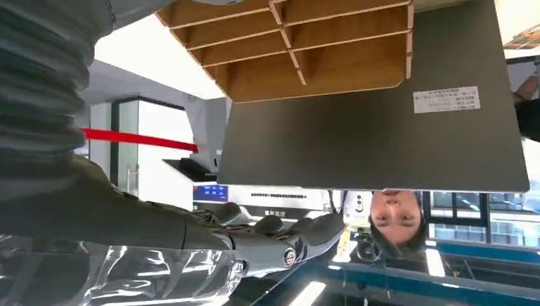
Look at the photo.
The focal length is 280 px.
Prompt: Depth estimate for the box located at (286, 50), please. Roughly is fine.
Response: 265 mm

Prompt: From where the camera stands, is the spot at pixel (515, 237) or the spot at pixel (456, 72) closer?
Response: the spot at pixel (456, 72)

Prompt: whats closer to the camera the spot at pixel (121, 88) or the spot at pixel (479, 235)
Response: the spot at pixel (121, 88)

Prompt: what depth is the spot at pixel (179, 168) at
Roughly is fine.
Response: 1539 mm

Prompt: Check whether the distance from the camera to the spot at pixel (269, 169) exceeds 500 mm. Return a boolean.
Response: false

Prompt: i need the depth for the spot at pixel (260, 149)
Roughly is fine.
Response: 393 mm

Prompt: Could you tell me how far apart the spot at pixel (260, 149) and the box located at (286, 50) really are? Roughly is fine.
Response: 161 mm

